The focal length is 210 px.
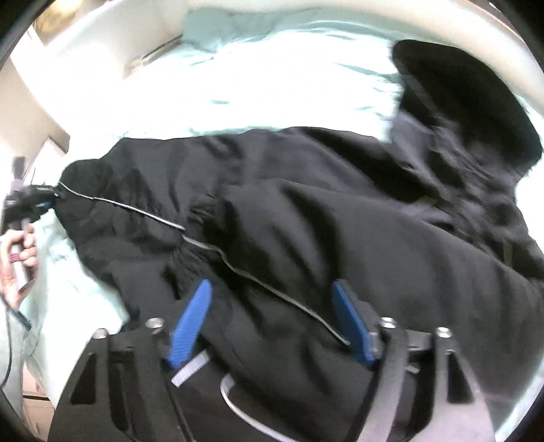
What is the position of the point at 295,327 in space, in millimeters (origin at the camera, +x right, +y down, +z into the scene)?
(19, 75, 144)

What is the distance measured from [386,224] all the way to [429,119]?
0.553 ft

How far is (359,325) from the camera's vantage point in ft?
0.234

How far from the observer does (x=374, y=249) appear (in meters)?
0.138

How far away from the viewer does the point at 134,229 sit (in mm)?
206

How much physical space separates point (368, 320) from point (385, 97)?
1.033ft

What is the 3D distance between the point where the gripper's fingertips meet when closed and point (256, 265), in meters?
0.031

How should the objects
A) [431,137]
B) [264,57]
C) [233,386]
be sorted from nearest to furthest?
1. [233,386]
2. [431,137]
3. [264,57]

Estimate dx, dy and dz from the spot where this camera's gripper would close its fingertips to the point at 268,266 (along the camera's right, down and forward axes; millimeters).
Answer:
(-2, -7, 23)

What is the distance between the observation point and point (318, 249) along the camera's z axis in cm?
15.0

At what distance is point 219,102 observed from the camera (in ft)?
0.987

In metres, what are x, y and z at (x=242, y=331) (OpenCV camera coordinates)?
(-0.022, 0.082, 0.149)

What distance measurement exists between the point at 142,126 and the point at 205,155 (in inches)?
9.75

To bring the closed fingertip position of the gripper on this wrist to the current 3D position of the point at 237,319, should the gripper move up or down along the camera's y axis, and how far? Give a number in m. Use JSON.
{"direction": "down", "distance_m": 0.038}

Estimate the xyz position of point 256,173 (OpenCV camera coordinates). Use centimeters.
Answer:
(-1.5, -5.6, 21.9)

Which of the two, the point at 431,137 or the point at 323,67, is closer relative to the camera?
the point at 431,137

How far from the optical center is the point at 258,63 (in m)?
0.336

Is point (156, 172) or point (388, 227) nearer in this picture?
point (388, 227)

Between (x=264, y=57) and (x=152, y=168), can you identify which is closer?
(x=152, y=168)

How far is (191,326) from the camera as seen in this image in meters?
0.079

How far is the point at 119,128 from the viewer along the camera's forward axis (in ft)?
1.250

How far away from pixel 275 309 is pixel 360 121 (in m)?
0.244

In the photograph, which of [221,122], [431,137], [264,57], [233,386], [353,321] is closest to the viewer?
[353,321]

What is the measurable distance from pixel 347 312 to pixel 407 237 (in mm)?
95

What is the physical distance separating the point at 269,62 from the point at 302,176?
309 mm

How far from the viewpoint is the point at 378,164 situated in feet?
0.609

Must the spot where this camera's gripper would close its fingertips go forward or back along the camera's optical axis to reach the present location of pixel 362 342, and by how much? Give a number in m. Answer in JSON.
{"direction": "back", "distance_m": 0.065}
